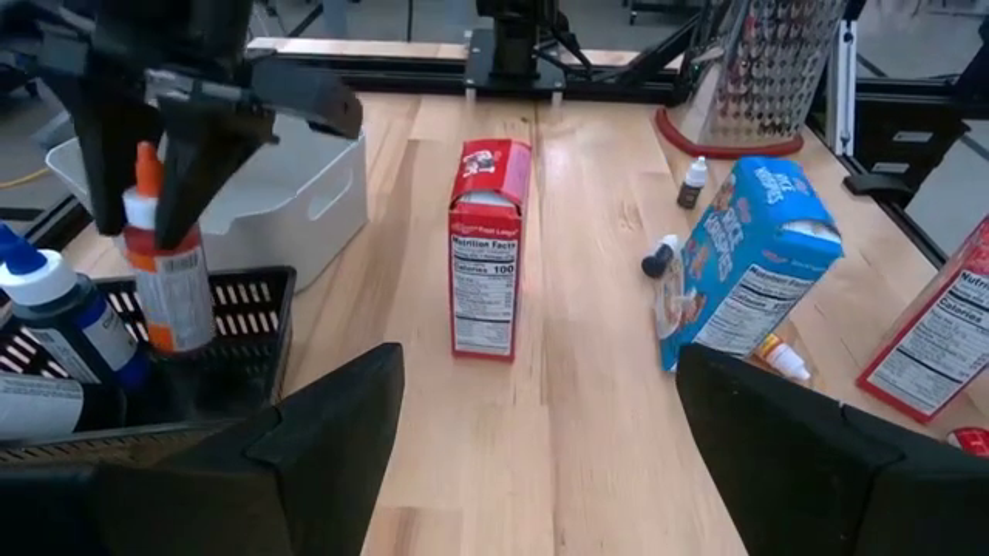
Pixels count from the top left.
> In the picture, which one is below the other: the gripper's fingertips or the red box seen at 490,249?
In the picture, the gripper's fingertips are below the red box seen at 490,249.
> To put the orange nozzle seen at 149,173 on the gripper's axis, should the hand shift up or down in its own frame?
Move up.
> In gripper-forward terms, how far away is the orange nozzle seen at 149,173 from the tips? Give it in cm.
The orange nozzle seen at 149,173 is 15.0 cm ahead.
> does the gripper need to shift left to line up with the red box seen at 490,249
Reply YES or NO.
YES
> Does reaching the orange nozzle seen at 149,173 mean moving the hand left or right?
Left, that's it.
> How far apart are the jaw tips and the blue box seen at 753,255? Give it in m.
roughly 0.181 m
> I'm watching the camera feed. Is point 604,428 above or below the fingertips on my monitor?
Point 604,428 appears below the fingertips in the photo.
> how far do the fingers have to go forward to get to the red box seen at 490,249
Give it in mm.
Estimated 157 mm.
